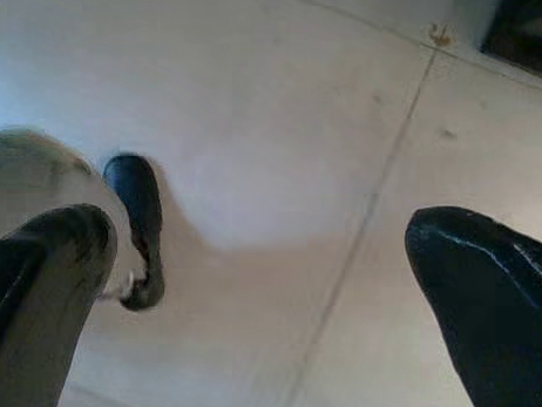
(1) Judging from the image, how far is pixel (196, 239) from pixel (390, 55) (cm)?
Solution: Approximately 34.8 centimeters.
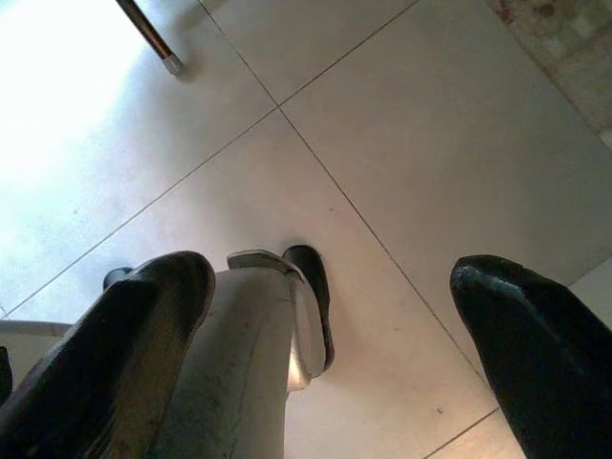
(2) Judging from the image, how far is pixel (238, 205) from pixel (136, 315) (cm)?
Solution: Approximately 55.1 centimeters.
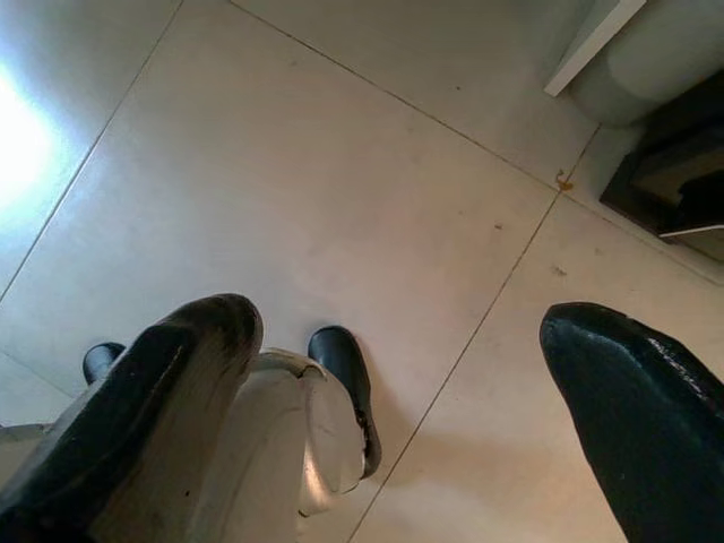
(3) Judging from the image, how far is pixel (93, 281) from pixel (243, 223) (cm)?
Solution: Approximately 22.8 centimeters.
